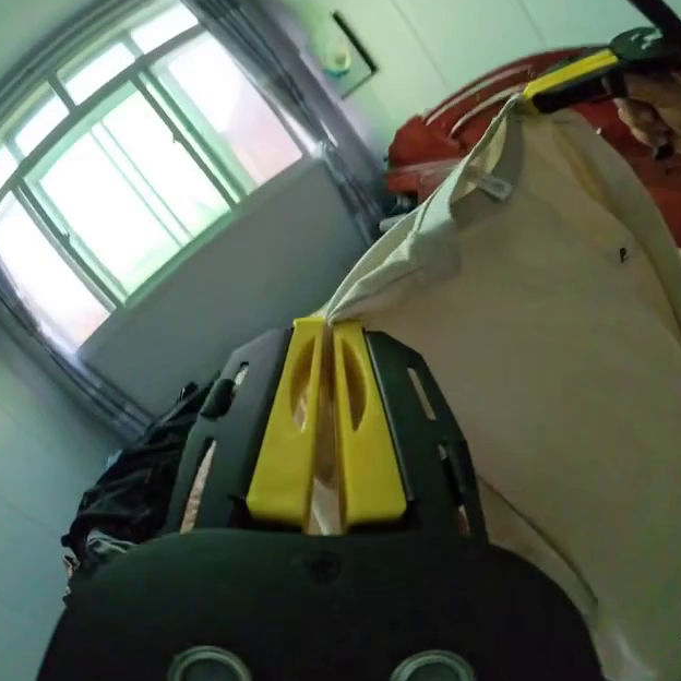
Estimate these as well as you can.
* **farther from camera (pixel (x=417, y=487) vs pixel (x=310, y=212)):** Pixel (x=310, y=212)
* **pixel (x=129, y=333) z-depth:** 6.6 feet
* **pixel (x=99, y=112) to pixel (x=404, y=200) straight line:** 7.9 feet
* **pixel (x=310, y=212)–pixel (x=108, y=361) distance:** 6.6 feet
